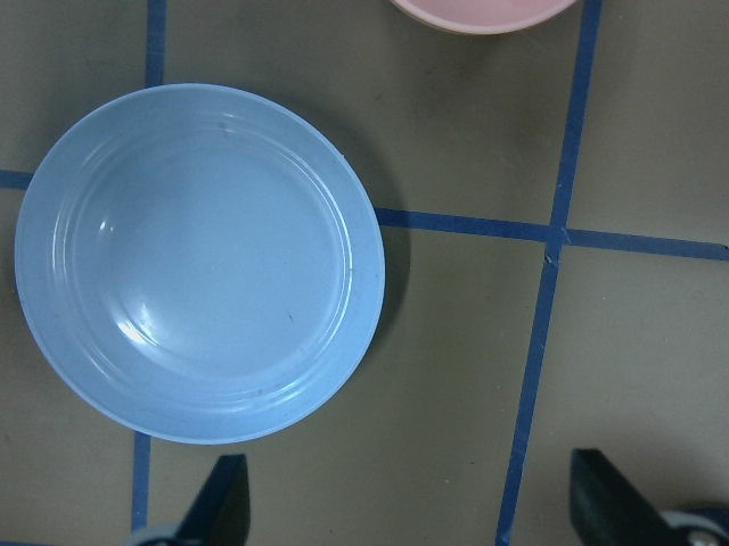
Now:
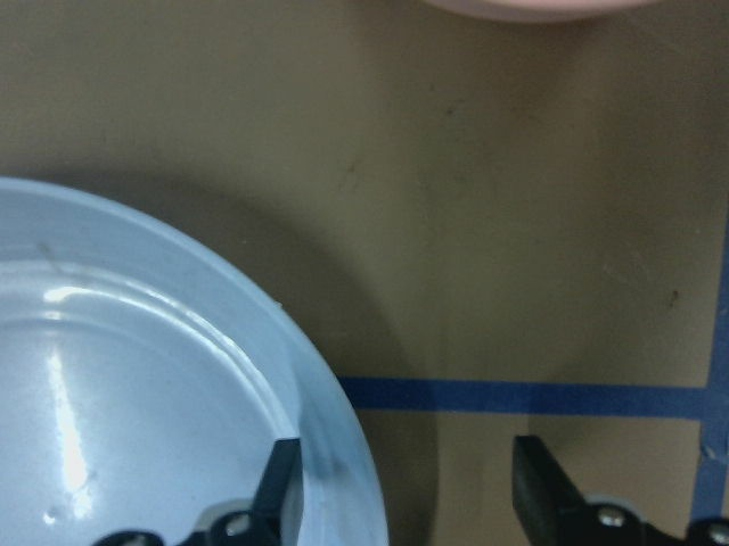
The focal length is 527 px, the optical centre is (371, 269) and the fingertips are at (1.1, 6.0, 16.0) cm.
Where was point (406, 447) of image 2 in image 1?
[395, 245]
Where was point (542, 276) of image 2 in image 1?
[469, 161]
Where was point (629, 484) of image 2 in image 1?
[507, 274]
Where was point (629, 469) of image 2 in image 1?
[507, 266]
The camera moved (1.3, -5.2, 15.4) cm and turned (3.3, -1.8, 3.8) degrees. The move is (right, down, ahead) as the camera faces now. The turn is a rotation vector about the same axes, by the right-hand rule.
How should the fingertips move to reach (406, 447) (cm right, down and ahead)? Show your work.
In image 1: (395, 245)
Lens distortion: small
Without the rotation = (395, 245) rotated by (-3.3, 1.8, -3.8) degrees = (411, 273)
Parallax in y = 273 − 447 = -174 px
Pixels from centre = 273 − 269 = 4 px
Depth = (focal length × move down − pixels from centre × move ahead) ÷ parallax = (527 × (-5.2) − 4 × 15.4) ÷ (-174) = (-2740.4 − 61.6) ÷ (-174) = -2802 ÷ (-174) = 16.1 cm
Right of the camera = (x − centre x) × depth ÷ focal length = (406 − 371) × 16.1 ÷ 527 = 1.1 cm
Down from the camera = (y − centre y) × depth ÷ focal length = (447 − 269) × 16.1 ÷ 527 = 5.4 cm
Offset = (right, down, depth) − fingertips = (1.1, 5.4, 16.1) − (1.1, 6.0, 16.0) = (0.0, -0.6, 0.1) cm
Between the fingers? yes
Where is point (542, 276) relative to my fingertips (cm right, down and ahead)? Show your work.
In image 1: (469, 161)
Lens distortion: small
Without the rotation = (469, 161) rotated by (-3.3, 1.8, -3.8) degrees = (479, 185)
Parallax in y = 185 − 276 = -91 px
Pixels from centre = 185 − 269 = -84 px
Depth = (focal length × move down − pixels from centre × move ahead) ÷ parallax = (527 × (-5.2) − (-84) × 15.4) ÷ (-91) = (-2740.4 − (-1293.6)) ÷ (-91) = -1446.8 ÷ (-91) = 15.9 cm
Right of the camera = (x − centre x) × depth ÷ focal length = (542 − 371) × 15.9 ÷ 527 = 5.2 cm
Down from the camera = (y − centre y) × depth ÷ focal length = (276 − 269) × 15.9 ÷ 527 = 0.2 cm
Offset = (right, down, depth) − fingertips = (5.2, 0.2, 15.9) − (1.1, 6.0, 16.0) = (4.1, -5.8, -0.1) cm
Between the fingers? no
